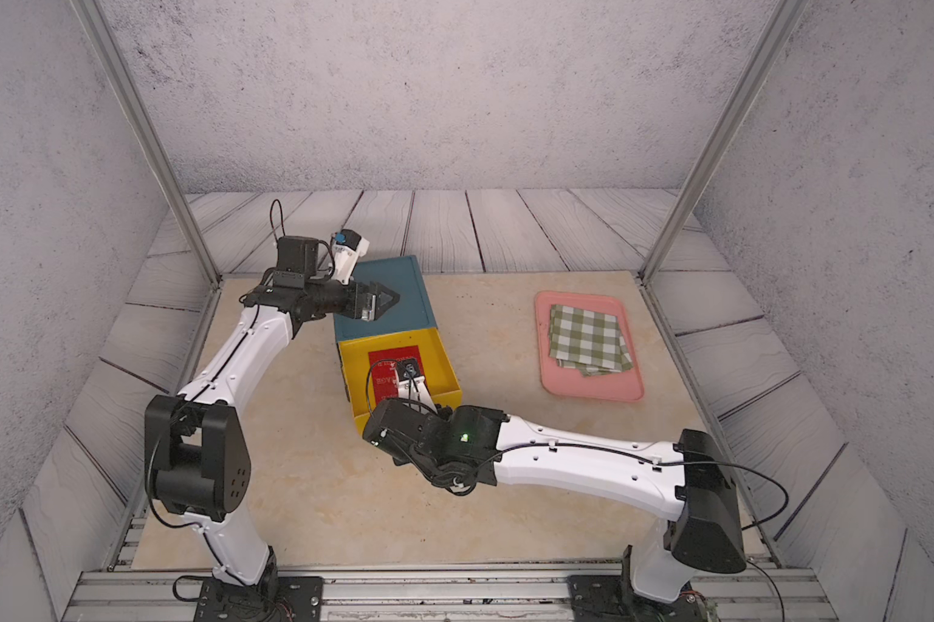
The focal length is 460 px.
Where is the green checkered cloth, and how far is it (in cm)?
(587, 342), 107.5 cm
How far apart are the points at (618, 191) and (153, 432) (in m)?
1.06
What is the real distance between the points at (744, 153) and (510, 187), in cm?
46.2
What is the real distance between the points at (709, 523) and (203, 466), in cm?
47.9
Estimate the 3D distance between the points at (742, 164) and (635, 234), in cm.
29.2
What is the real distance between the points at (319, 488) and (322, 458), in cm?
5.9
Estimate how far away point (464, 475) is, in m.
0.50
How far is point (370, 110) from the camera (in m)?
0.94
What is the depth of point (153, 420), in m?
0.47
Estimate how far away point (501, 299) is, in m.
1.19
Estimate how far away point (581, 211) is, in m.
1.13
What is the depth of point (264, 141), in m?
0.99
